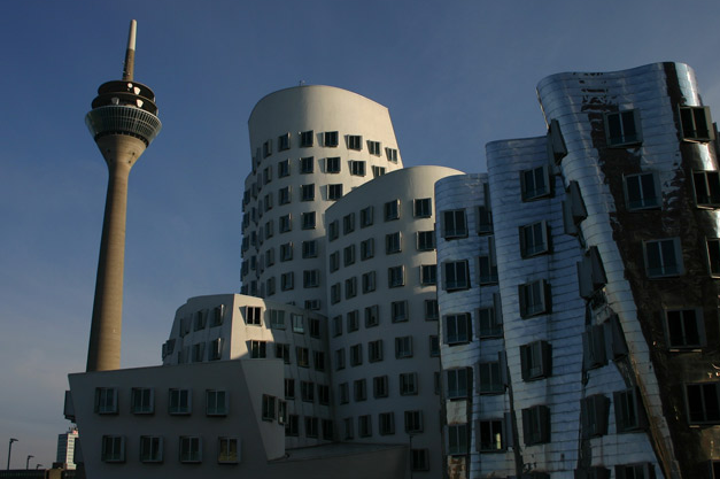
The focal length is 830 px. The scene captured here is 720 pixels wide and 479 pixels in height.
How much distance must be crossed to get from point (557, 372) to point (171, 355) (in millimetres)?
40040

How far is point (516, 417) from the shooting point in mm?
38767

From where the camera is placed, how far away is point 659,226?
33396mm

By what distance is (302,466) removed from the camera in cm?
4981

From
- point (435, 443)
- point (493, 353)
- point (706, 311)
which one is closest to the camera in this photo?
point (706, 311)

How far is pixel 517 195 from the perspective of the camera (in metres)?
40.5

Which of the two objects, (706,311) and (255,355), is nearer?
(706,311)

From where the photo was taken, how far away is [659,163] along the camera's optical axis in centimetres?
3432

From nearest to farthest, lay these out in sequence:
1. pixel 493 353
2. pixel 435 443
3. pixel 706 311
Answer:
pixel 706 311 → pixel 493 353 → pixel 435 443

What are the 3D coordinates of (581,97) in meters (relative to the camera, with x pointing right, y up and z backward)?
(9.66, 6.21, -36.33)

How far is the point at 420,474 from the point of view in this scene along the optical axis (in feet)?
187

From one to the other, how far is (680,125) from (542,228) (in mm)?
7563

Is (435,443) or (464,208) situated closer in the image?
(464,208)

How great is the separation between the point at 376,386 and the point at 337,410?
17.3 ft

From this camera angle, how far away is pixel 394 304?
2468 inches

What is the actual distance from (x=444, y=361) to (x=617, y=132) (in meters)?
17.6

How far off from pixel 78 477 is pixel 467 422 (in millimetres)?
40434

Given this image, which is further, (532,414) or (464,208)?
(464,208)

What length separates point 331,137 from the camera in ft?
250

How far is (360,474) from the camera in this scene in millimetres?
52782

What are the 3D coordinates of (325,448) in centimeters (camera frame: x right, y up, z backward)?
(-240, -1455, -5819)

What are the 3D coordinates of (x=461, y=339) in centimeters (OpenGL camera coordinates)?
(559, -553, -4619)

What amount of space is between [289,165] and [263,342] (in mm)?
19477
